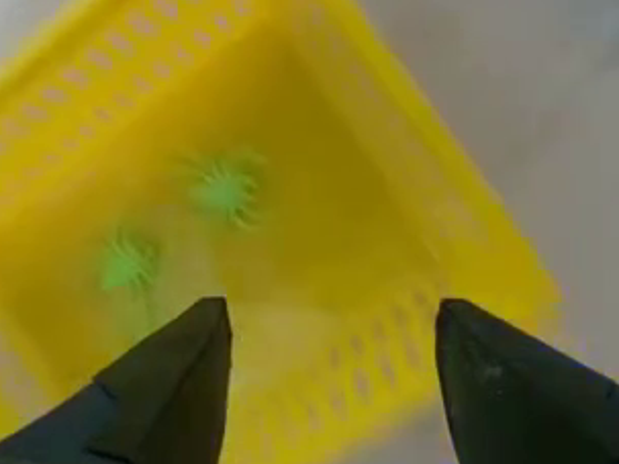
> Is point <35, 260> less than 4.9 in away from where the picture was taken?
Nope
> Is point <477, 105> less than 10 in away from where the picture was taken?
Yep
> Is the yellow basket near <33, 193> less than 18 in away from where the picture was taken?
Yep
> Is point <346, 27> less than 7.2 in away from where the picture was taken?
Yep
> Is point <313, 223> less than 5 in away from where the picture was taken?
Nope
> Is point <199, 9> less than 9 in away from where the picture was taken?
Yep
